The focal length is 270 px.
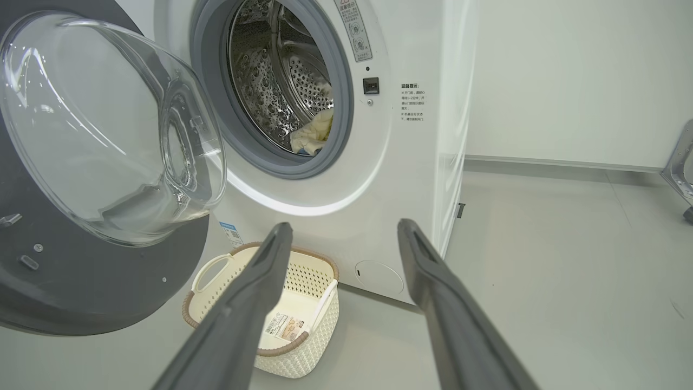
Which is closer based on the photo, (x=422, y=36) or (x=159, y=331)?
(x=422, y=36)

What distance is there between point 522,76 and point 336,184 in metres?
0.704

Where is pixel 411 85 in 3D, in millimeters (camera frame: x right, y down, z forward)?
(79, -127, 320)

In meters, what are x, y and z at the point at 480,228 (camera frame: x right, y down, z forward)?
(0.382, 0.104, 0.756)

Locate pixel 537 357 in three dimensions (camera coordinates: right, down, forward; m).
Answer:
(0.345, 0.297, 0.466)

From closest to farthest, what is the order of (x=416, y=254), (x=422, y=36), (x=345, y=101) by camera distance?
1. (x=416, y=254)
2. (x=422, y=36)
3. (x=345, y=101)

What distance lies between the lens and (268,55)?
27.21 inches

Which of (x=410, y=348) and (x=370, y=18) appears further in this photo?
(x=410, y=348)

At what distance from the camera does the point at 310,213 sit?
54.3 cm

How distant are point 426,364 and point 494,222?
46.3 cm

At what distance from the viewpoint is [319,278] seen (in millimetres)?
588

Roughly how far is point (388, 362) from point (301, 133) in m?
0.511

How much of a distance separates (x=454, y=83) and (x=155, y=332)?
2.711 ft

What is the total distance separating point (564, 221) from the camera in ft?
2.413

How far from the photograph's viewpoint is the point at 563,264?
2.042ft

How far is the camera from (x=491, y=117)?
2.897ft

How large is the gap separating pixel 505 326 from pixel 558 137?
65.1 cm

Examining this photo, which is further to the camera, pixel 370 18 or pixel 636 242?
pixel 636 242

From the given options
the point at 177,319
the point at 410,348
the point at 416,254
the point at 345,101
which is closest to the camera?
the point at 416,254

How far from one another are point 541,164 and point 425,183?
84.2cm

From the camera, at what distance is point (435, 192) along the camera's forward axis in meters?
0.389

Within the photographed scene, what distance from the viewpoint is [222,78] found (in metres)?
0.517

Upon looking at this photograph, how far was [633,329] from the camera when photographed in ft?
1.562
